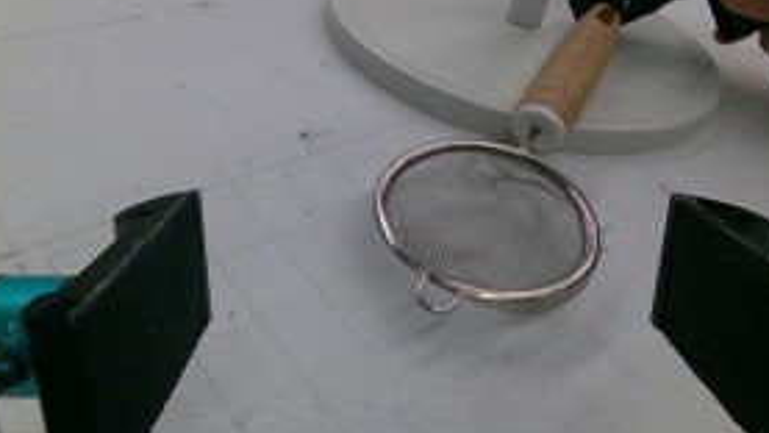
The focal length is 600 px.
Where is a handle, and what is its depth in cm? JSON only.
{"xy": [564, 81], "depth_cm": 24.3}
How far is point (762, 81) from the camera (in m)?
0.351
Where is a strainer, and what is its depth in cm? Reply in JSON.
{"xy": [487, 220], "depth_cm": 21.1}
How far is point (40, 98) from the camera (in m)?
0.225
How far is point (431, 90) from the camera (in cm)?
25.5
